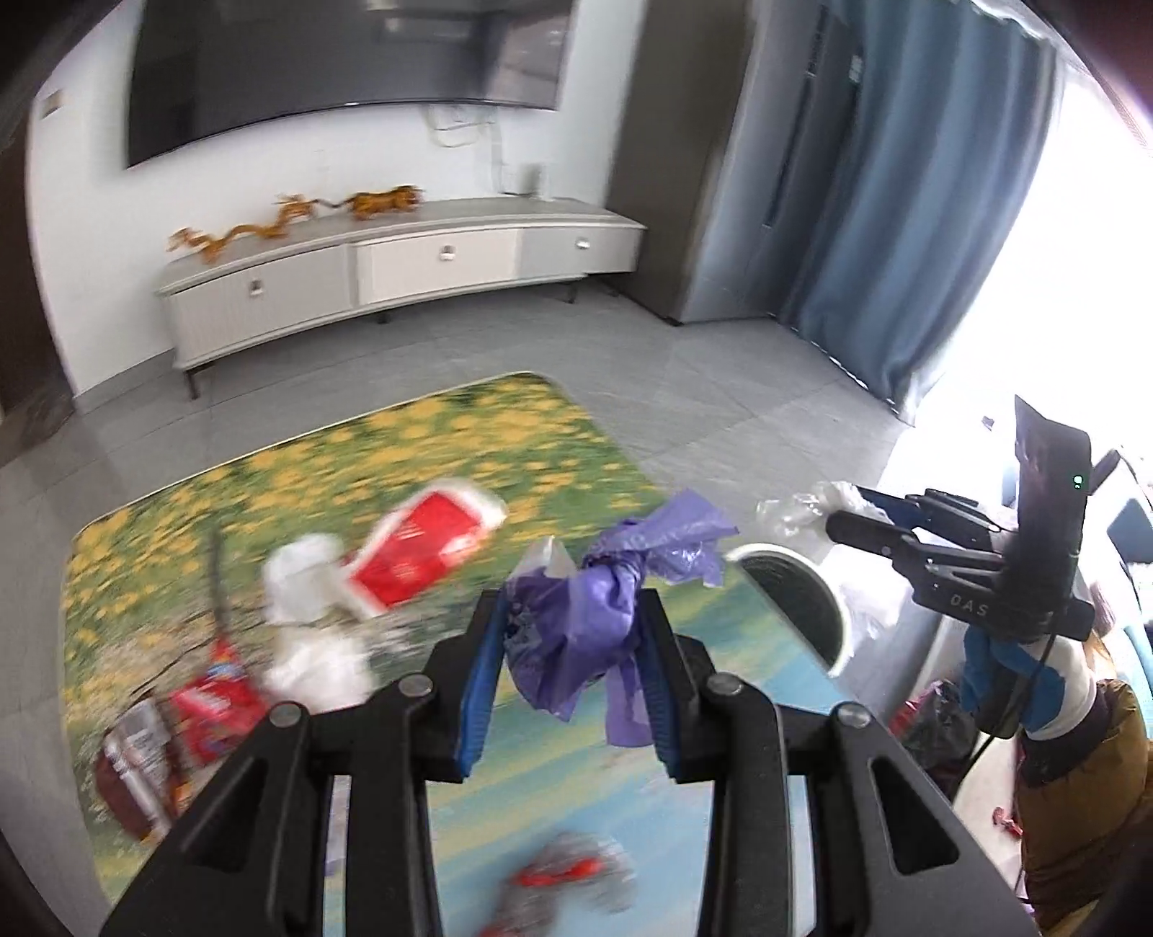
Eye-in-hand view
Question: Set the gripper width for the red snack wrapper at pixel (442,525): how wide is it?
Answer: 5.6 cm

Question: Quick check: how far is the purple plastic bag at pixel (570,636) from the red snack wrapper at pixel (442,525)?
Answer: 22.0 cm

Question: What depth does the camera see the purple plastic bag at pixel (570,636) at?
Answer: 9.7 cm

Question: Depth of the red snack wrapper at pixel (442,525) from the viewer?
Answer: 29.8 cm

